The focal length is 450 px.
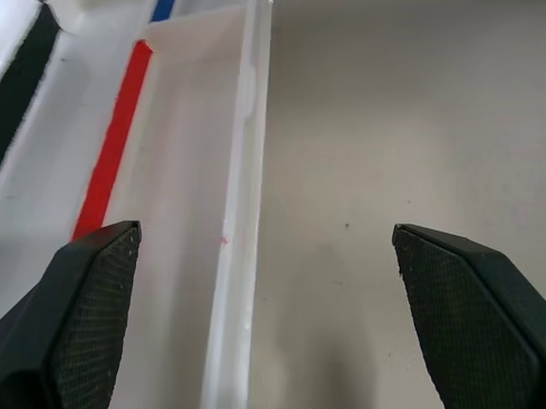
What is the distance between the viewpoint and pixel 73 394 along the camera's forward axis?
0.059m

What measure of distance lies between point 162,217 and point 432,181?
0.310ft

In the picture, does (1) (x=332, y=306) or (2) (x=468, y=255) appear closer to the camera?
(2) (x=468, y=255)

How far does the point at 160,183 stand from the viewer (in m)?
0.149

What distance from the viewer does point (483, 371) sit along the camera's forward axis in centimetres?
7.0

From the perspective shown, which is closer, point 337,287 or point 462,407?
point 462,407

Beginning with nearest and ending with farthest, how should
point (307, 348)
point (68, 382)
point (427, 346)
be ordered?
point (68, 382) → point (427, 346) → point (307, 348)

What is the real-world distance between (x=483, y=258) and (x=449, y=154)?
98 mm

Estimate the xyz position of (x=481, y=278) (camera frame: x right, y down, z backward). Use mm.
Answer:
(33, 12, -72)

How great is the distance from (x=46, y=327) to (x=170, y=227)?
8.3 centimetres

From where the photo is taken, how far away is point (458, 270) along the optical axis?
78mm

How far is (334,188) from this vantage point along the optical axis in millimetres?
157

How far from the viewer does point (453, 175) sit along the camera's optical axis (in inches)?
6.36

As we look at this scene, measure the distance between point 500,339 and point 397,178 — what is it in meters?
0.100

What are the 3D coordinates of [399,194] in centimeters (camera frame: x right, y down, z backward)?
(4.3, -0.3, -15.7)

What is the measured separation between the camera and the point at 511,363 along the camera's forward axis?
2.53 inches

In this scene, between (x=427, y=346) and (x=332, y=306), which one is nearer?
(x=427, y=346)

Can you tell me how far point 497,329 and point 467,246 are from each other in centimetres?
1.9

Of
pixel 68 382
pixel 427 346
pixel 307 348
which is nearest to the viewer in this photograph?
pixel 68 382

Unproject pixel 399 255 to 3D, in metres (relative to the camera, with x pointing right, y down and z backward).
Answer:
(0.029, 0.012, -0.106)

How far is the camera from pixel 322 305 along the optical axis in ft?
0.440

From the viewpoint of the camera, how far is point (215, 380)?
4.33 inches

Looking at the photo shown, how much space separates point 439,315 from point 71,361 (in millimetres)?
64
